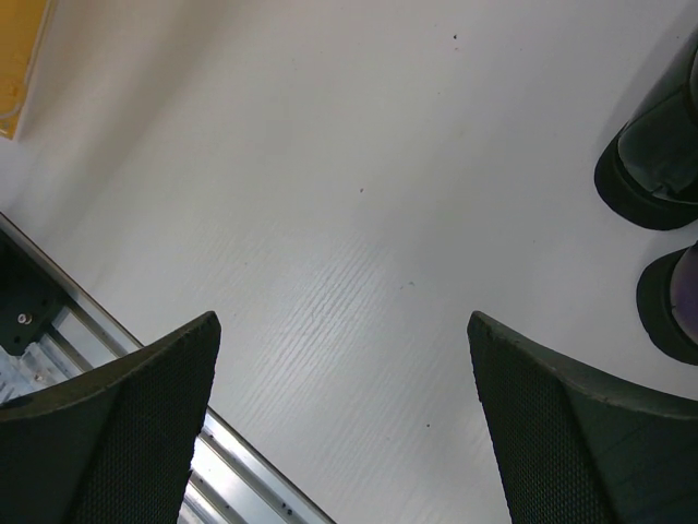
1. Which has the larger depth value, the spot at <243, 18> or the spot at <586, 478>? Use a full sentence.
For the spot at <243, 18> versus the spot at <586, 478>, the deeper object is the spot at <243, 18>.
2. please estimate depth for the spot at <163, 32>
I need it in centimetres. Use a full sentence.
Relative to the camera, the spot at <163, 32> sits at a depth of 42.1 cm.
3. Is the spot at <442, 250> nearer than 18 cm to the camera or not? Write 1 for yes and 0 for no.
0
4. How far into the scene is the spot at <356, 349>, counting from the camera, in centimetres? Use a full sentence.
From the lens, the spot at <356, 349> is about 31.1 cm away.
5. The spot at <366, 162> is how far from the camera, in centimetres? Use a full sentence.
The spot at <366, 162> is at a depth of 33.9 cm.
